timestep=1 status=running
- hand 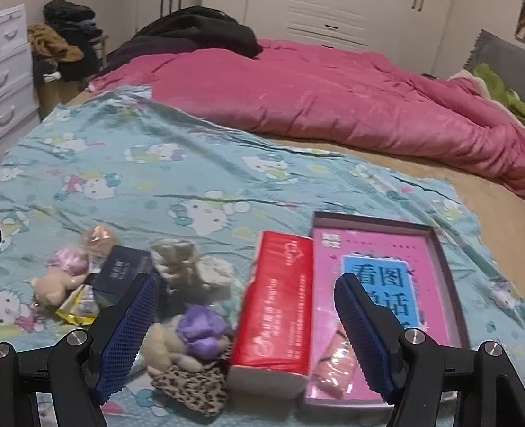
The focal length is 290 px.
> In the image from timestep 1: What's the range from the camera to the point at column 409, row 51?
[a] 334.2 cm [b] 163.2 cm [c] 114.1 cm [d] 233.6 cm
[d]
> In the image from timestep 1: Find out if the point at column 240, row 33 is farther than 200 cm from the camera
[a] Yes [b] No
[b]
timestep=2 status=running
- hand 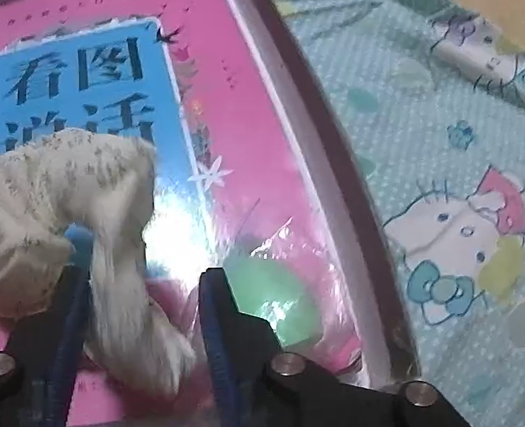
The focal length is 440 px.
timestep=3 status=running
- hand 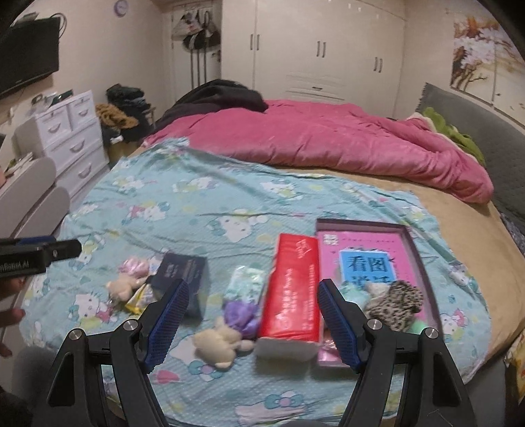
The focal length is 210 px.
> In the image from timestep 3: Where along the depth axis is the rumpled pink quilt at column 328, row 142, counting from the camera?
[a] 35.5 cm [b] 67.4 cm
[b]
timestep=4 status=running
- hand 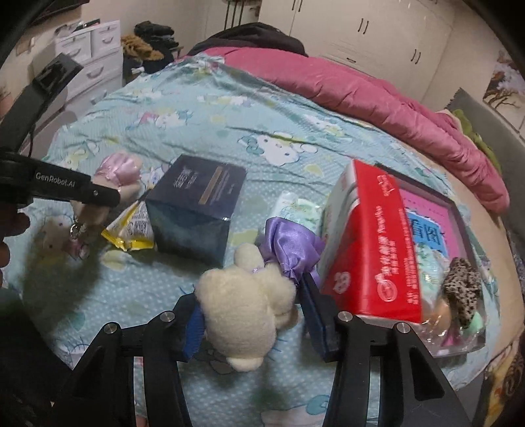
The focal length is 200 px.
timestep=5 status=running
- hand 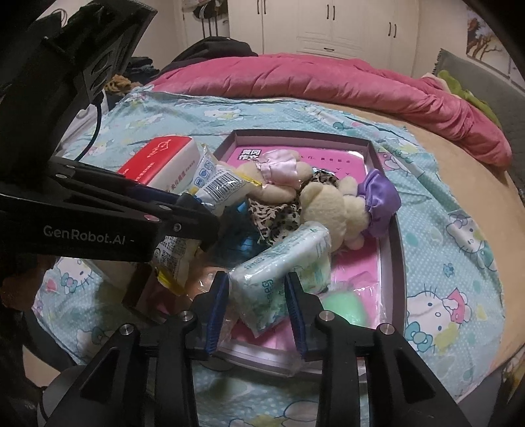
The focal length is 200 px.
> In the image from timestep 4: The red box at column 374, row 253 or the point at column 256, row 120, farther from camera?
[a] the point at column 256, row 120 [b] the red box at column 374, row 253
[a]
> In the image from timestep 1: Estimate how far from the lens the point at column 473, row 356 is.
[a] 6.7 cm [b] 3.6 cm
[a]
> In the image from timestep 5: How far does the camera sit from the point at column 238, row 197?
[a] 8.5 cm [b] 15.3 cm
[b]
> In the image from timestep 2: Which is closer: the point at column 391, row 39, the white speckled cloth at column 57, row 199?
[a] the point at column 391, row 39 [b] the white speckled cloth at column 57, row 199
[b]
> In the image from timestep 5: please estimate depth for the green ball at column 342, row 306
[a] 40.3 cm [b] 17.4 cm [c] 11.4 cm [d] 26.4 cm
[c]
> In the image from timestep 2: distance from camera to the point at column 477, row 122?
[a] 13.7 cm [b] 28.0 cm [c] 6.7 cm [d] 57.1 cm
[b]
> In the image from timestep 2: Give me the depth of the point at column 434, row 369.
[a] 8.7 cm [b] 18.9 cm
[b]
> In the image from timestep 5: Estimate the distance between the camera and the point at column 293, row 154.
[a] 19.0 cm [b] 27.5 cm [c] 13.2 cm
[a]
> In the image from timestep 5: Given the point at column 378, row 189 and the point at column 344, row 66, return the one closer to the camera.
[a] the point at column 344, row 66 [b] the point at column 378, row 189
[b]
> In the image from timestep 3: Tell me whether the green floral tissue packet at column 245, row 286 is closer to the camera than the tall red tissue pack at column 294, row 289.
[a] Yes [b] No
[b]
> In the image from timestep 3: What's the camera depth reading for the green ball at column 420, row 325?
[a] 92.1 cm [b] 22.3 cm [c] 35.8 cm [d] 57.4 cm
[b]
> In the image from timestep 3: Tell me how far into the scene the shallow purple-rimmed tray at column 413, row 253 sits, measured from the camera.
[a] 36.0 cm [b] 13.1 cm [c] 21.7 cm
[a]
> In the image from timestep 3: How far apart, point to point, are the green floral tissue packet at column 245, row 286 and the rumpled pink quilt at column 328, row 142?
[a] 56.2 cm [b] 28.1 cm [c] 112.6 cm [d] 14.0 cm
[a]
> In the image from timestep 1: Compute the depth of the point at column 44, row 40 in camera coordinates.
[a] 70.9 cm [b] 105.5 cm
[b]
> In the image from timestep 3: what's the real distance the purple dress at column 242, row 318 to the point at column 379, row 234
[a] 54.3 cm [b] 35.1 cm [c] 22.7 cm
[b]
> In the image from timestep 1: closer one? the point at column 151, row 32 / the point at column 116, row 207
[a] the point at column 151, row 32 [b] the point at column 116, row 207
[b]
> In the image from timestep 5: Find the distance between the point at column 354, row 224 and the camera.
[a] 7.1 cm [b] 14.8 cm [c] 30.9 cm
[b]
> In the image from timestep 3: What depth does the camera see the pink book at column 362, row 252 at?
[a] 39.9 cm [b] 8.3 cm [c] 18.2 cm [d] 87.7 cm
[a]
